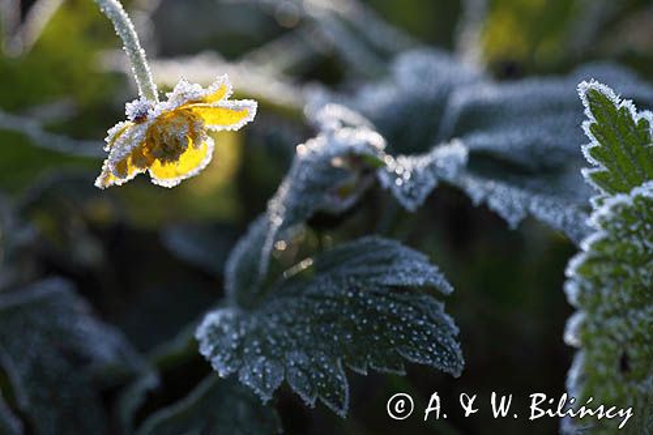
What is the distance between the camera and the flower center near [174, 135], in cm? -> 19.0 centimeters.
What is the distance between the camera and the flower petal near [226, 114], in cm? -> 19.2 centimeters.
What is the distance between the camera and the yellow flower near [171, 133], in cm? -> 19.0 centimeters.
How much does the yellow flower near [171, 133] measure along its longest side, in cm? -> 2.4 centimeters, roughly.
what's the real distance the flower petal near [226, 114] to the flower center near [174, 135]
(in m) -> It comes to 0.008 meters.
